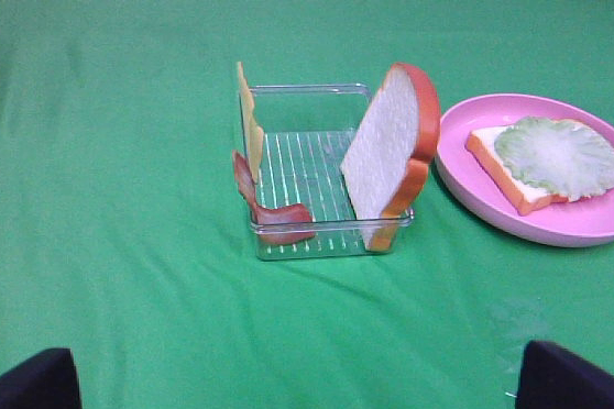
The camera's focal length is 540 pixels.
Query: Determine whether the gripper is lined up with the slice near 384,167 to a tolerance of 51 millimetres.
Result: no
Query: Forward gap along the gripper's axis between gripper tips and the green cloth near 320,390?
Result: 22.3 centimetres
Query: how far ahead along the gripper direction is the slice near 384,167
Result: 33.1 centimetres
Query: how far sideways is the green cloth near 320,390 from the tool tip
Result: right 1.9 centimetres
